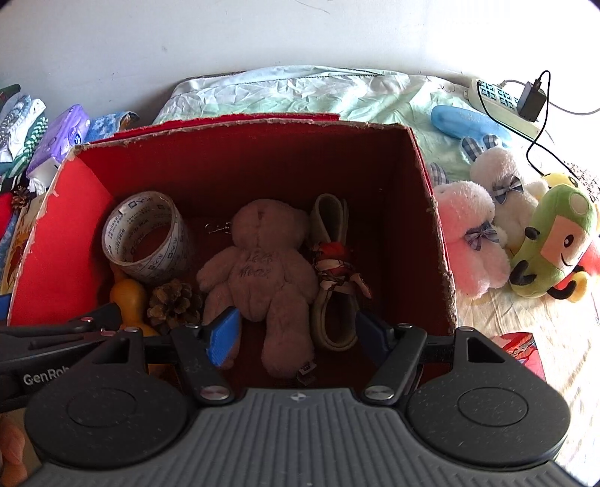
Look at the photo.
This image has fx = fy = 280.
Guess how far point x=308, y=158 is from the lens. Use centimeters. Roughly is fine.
It's about 21 cm away.
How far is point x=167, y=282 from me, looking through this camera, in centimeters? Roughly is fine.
Approximately 25 cm.
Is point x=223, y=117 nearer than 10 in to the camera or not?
yes
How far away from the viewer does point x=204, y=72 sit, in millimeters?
455 mm from the camera.
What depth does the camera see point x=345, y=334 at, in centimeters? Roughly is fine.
It's 21 cm away.
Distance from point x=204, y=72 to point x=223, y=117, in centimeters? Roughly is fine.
Roughly 39 cm in a straight line.
